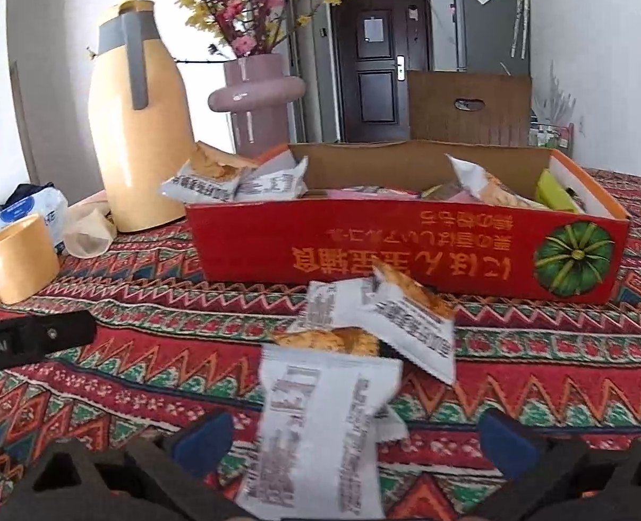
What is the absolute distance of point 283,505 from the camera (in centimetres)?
12.9

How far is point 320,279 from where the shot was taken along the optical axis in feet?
0.958

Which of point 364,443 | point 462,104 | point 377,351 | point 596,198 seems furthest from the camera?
point 462,104

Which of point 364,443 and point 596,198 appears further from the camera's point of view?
point 596,198

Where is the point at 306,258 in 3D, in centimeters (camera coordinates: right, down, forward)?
(-1.0, -0.1, 28.6)

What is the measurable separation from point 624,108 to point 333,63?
3.561 metres

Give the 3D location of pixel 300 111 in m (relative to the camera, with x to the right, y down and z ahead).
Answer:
(-0.207, -1.421, 3.585)

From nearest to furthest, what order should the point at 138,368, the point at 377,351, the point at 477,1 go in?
the point at 377,351 < the point at 138,368 < the point at 477,1

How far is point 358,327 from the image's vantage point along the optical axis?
0.196 meters

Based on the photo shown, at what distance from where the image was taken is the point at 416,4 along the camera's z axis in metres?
3.805

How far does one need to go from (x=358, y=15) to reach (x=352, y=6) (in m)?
0.129

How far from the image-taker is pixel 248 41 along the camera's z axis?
1.556 ft

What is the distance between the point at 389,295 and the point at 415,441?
75mm

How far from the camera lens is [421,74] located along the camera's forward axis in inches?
44.64

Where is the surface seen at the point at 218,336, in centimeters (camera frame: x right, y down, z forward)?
(-6.9, 4.9, 25.5)

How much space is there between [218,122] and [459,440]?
9.953 feet

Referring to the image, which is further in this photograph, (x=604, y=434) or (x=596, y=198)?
(x=596, y=198)

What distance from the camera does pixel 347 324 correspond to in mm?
221

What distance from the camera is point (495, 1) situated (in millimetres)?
2284

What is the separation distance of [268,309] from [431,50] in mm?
4716

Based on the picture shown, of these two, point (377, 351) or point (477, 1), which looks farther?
point (477, 1)

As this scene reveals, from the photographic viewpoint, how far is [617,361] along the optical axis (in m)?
0.182

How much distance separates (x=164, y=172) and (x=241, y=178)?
19.9cm
